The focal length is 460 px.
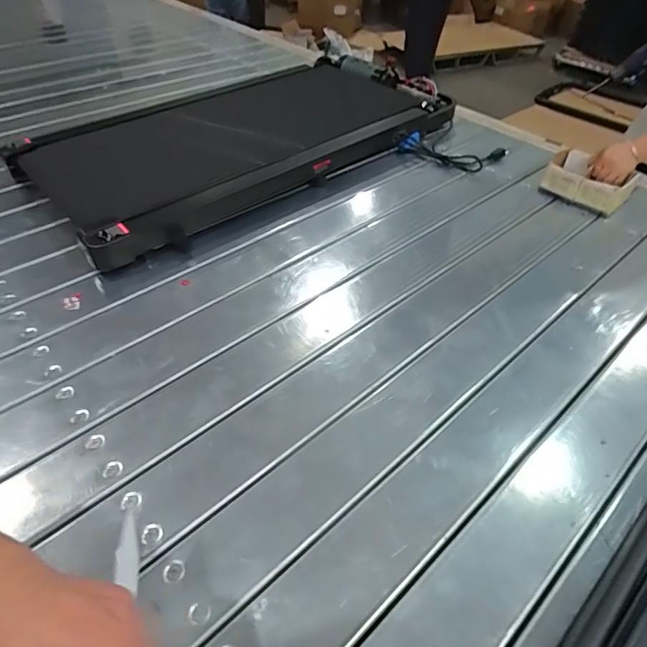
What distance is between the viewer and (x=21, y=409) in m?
0.63

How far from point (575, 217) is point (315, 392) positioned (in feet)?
2.55

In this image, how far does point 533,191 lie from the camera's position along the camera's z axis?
1.13 meters

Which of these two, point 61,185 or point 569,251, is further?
point 61,185

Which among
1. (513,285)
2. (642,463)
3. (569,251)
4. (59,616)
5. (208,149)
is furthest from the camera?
(208,149)

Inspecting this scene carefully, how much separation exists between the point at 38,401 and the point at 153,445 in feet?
0.63

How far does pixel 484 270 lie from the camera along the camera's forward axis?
0.88 m

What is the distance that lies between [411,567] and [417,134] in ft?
3.66

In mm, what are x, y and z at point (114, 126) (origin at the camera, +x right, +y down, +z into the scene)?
(-522, -492, 1145)

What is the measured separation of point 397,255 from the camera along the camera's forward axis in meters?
0.91

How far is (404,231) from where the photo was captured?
3.199ft

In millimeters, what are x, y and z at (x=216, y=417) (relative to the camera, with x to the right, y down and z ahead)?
(-145, 128, 622)

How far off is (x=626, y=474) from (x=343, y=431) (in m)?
0.36

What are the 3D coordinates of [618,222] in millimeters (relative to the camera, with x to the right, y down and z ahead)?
(663, -226, 1030)

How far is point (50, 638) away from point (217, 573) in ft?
0.87

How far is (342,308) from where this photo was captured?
0.79 metres

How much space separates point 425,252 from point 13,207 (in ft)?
2.96

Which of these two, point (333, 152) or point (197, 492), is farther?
point (333, 152)

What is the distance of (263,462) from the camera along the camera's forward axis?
58.1 centimetres

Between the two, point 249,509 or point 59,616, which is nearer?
point 59,616

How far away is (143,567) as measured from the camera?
49.1 cm

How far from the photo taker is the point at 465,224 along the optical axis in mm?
1001

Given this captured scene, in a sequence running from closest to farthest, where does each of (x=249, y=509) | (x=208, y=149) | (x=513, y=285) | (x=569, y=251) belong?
(x=249, y=509) → (x=513, y=285) → (x=569, y=251) → (x=208, y=149)
